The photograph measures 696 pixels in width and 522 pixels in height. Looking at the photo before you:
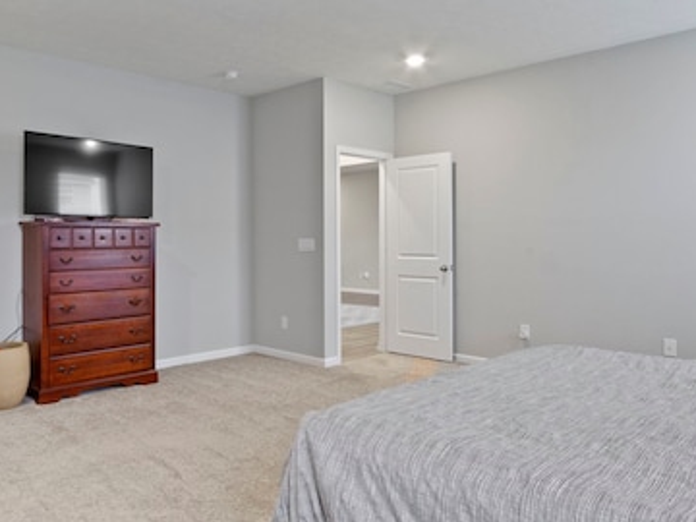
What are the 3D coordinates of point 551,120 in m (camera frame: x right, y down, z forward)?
(1.69, -1.18, 5.03)

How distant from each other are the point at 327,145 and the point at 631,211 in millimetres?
2548

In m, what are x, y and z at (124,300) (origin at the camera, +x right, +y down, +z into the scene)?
(-1.76, 0.31, 4.67)

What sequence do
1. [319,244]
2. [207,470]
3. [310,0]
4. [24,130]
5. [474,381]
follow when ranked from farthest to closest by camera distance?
1. [319,244]
2. [24,130]
3. [310,0]
4. [207,470]
5. [474,381]

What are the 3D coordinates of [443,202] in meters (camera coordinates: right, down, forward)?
(0.88, -0.56, 5.61)

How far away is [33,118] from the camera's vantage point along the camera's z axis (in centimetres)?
452

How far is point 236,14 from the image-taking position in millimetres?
3810

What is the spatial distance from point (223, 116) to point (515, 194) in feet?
9.49

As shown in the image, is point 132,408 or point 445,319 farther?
point 445,319

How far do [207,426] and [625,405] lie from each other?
8.19 feet

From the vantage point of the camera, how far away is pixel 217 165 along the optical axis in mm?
5835

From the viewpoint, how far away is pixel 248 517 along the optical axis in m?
2.59

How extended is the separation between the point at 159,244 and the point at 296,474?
12.8 feet

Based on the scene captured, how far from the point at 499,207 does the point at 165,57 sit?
3.12 m

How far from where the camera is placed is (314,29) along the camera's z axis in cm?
413

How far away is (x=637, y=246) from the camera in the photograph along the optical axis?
4646 mm

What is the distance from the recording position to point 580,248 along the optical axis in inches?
194

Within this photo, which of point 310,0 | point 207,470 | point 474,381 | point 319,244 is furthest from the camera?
point 319,244

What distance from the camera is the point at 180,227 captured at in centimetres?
556

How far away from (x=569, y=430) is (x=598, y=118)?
361cm

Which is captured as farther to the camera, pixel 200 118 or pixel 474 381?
pixel 200 118

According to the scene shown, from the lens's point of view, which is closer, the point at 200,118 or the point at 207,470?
the point at 207,470

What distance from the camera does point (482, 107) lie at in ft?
17.8
